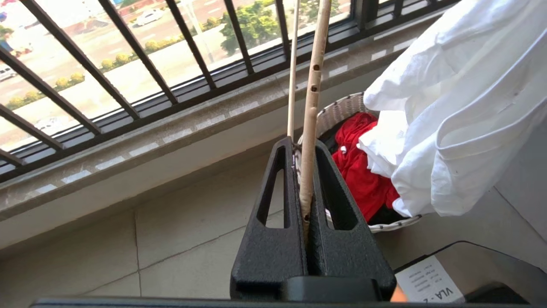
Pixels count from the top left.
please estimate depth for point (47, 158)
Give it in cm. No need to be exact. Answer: 96 cm.
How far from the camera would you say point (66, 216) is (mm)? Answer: I'd estimate 1082 mm.
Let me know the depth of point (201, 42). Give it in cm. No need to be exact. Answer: Looks like 88 cm.
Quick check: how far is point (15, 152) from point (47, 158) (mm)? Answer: That's roughly 129 mm.
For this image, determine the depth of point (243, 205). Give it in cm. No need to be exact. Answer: It's 109 cm away.
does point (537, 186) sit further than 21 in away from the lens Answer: Yes
